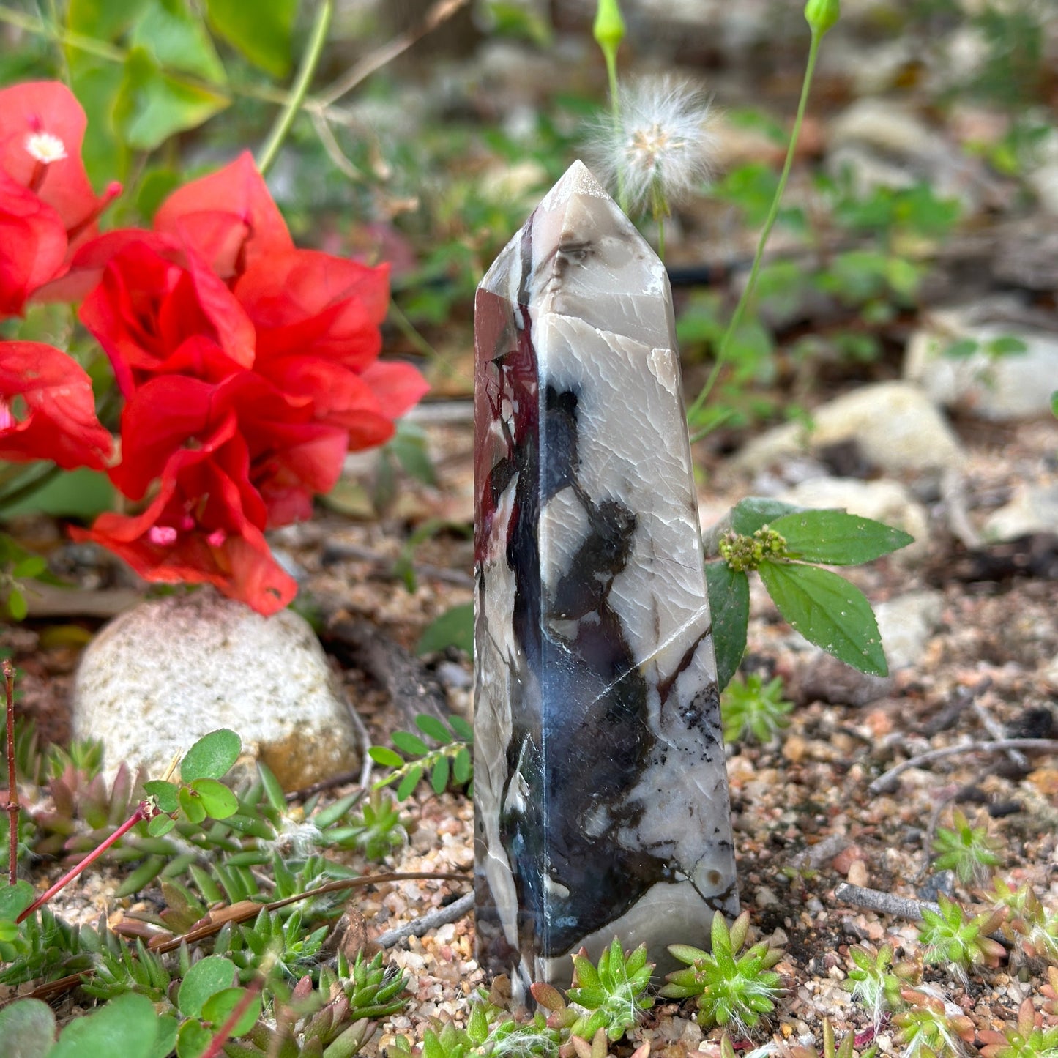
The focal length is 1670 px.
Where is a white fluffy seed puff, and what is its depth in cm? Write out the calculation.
Pixel: (655, 144)
Endpoints: (630, 211), (679, 81)
Apparent size = sqrt((679 - 630)^2 + (211 - 81)^2) = 139 px
Physical size: about 1.9 cm
Depth = focal length * physical size / apparent size = 1670 * 1.9 / 139 = 22.8 cm
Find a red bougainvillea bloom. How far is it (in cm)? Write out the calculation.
Pixel: (202, 526)
Endpoints: (156, 496), (295, 587)
Apparent size = sqrt((295 - 156)^2 + (587 - 496)^2) = 166 px
Physical size: about 2.4 cm
Depth = focal length * physical size / apparent size = 1670 * 2.4 / 166 = 24.1 cm
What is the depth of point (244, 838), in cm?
22.7
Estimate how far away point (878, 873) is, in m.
0.222
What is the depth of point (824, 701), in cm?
26.5
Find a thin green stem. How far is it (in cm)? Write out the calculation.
Pixel: (763, 233)
Endpoints: (693, 420), (820, 33)
Apparent size = sqrt((820 - 693)^2 + (420 - 33)^2) = 407 px
Physical size: about 5.6 cm
Depth = focal length * physical size / apparent size = 1670 * 5.6 / 407 = 23.0 cm
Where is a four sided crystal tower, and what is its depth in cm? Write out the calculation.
Pixel: (589, 606)
Endpoints: (575, 168), (594, 955)
Apparent size = sqrt((594 - 575)^2 + (955 - 168)^2) = 787 px
Physical size: about 9.2 cm
Depth = focal length * physical size / apparent size = 1670 * 9.2 / 787 = 19.5 cm
